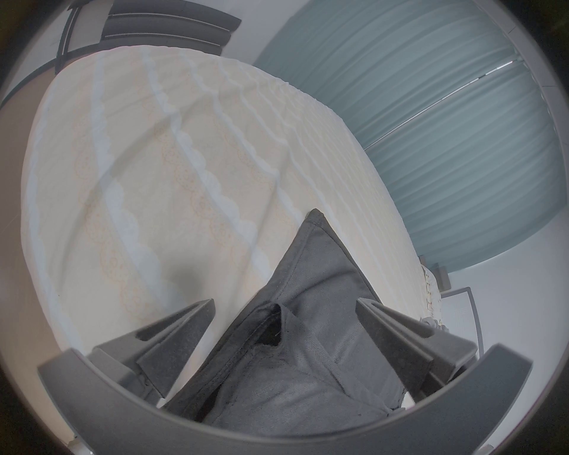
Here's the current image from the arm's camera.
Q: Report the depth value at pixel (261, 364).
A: 0.093m
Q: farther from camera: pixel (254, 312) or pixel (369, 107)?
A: pixel (369, 107)
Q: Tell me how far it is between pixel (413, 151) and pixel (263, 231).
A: 1.599m
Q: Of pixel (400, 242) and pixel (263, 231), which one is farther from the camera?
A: pixel (400, 242)
